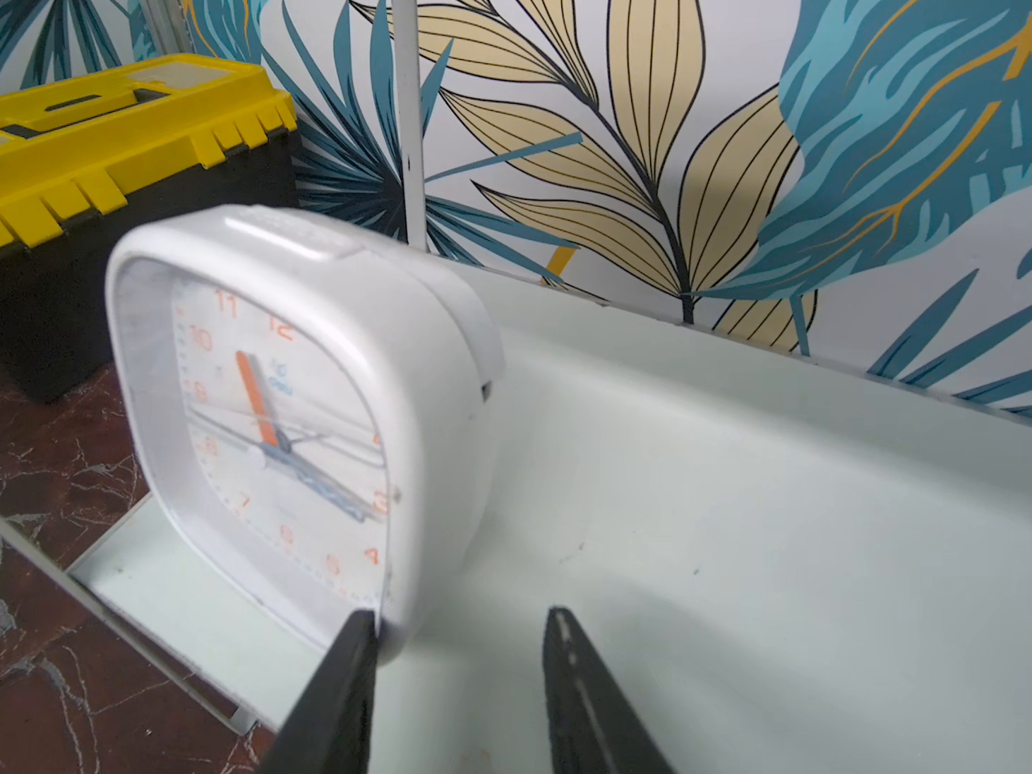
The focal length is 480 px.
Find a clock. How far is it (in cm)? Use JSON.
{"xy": [363, 318], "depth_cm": 7.8}
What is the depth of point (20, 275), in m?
0.345
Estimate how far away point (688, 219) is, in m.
0.463
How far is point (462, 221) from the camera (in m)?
0.576
